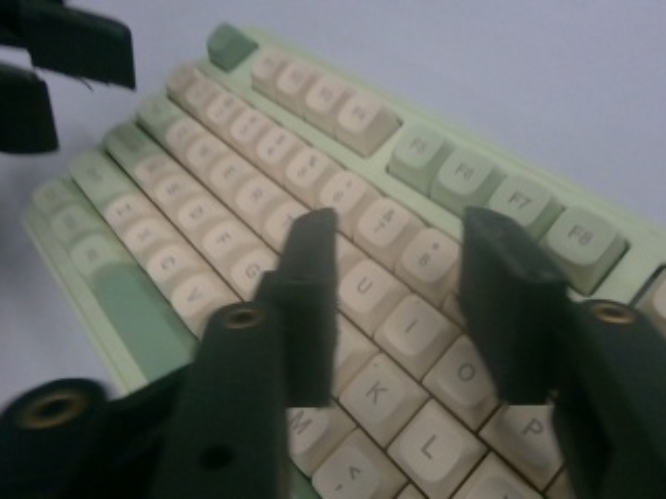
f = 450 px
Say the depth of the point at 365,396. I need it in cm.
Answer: 11.6 centimeters
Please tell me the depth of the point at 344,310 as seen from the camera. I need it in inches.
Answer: 5.2 inches
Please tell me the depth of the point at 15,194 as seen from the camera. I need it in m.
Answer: 0.259 meters
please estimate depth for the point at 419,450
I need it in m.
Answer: 0.105 meters
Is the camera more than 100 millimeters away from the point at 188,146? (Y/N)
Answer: Y
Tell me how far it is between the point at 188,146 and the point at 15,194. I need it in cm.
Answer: 13.4 centimeters
